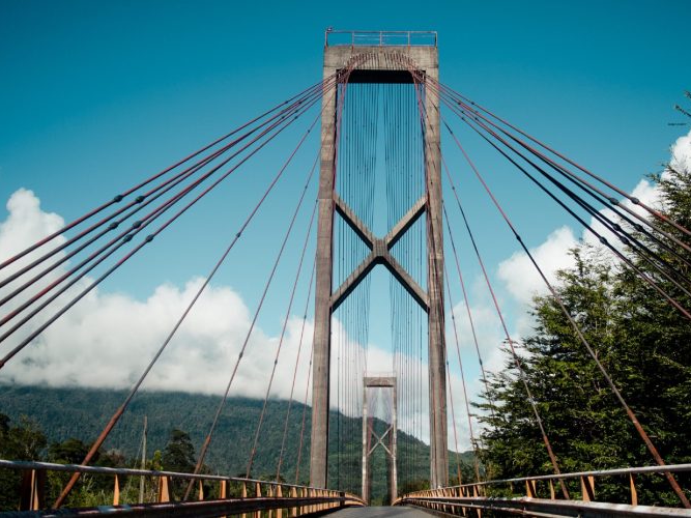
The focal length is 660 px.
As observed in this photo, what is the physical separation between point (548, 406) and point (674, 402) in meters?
4.37

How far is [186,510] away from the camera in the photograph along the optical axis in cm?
727

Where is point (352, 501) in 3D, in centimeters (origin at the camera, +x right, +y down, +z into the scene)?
(37, 1190, 3215)

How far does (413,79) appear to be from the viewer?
19463 millimetres

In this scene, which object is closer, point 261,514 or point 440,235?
point 261,514

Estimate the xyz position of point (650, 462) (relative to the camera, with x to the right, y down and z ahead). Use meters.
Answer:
(9.50, 6.35, 19.96)

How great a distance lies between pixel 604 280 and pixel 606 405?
17.9 ft

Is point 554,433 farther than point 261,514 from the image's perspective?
Yes

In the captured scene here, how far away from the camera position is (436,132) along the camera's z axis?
64.0 ft

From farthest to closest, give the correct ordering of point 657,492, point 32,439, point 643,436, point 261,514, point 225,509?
1. point 32,439
2. point 657,492
3. point 261,514
4. point 225,509
5. point 643,436

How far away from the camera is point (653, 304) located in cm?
2081

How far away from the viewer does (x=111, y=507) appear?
5365mm

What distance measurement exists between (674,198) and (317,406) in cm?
1315

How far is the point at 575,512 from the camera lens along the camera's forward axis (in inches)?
266

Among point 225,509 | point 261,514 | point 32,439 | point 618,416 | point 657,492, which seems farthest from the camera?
point 32,439

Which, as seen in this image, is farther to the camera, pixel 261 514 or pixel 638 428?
pixel 261 514

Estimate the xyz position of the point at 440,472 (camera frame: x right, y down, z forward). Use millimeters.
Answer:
(2886, 6459, 19668)

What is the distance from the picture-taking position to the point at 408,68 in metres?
19.4

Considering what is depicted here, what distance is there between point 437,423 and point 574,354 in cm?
799

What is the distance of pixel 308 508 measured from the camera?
18460 mm

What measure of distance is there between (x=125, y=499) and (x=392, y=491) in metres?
23.6

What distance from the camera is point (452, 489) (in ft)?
51.7

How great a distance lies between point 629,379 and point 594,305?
3.66m
